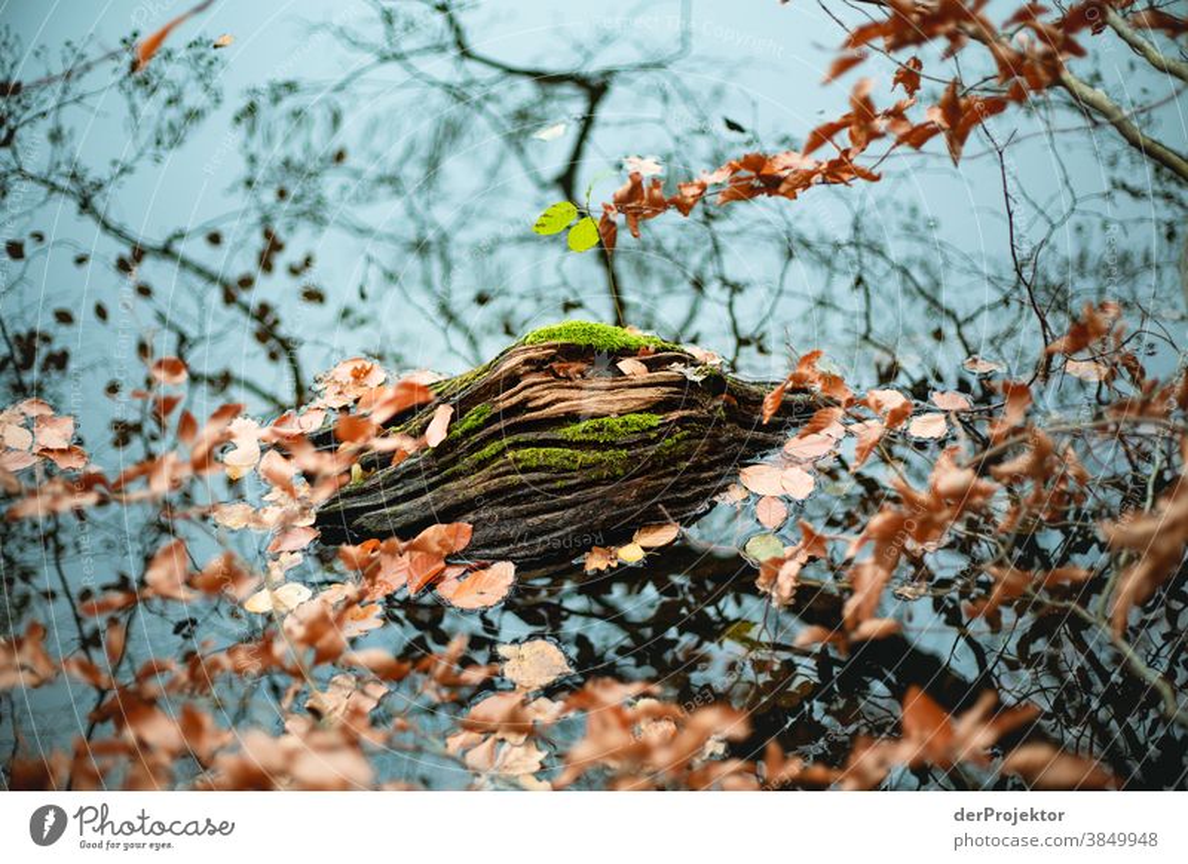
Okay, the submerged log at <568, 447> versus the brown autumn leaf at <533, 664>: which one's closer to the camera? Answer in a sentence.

Of the submerged log at <568, 447> and the brown autumn leaf at <533, 664>, the shallower in depth is the brown autumn leaf.

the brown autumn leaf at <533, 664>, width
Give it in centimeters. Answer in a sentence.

In reality, the brown autumn leaf at <533, 664> is 4cm wide.

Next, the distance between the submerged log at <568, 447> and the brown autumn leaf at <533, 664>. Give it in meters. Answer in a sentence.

The distance of the submerged log at <568, 447> from the brown autumn leaf at <533, 664> is about 0.24m.

